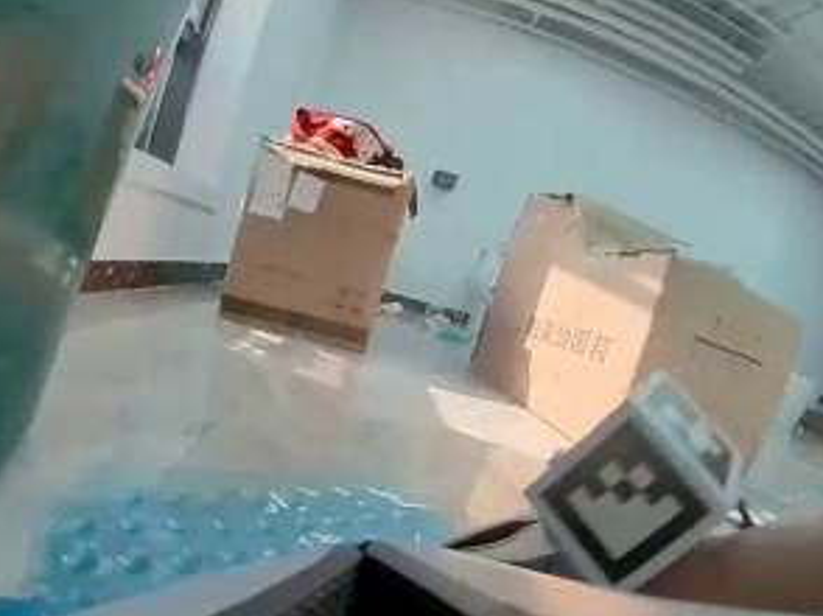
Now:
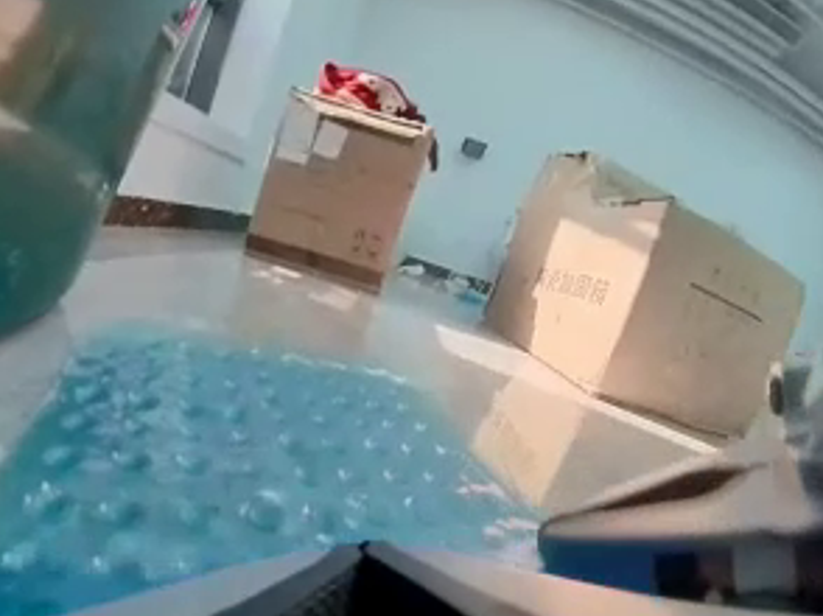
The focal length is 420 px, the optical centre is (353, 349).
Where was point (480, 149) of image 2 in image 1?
[451, 181]
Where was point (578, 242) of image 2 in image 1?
[572, 293]
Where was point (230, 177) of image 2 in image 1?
[201, 227]
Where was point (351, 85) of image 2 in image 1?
[324, 131]
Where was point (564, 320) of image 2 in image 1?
[562, 377]
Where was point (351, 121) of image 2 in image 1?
[327, 172]
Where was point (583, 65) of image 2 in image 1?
[549, 92]
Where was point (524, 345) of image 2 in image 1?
[521, 400]
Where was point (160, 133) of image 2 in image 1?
[127, 191]
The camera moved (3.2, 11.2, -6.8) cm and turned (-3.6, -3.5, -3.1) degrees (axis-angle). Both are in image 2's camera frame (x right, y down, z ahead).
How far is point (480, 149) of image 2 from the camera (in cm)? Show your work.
Same point in image 1: (451, 181)
Lens distortion: too large to triangulate
Estimated depth ≈ 300.4 cm
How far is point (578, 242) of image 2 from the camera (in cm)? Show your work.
Same point in image 1: (572, 293)
Lens distortion: too large to triangulate
Estimated depth ≈ 104.2 cm
